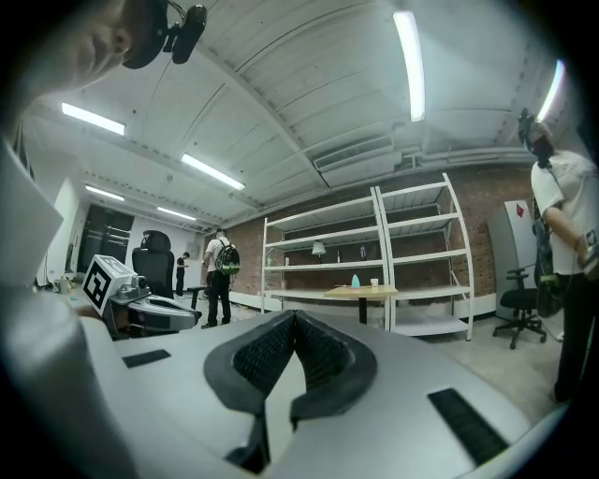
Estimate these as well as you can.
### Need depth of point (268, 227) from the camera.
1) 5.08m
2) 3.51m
2

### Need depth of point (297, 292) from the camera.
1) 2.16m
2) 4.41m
1

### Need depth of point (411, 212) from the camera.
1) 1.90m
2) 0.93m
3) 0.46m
1

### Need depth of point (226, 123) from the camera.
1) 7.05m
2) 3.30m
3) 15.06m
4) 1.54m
4

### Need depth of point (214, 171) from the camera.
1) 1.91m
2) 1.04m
1

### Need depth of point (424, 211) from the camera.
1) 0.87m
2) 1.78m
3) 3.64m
2

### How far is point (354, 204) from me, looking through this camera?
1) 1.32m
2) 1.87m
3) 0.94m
2

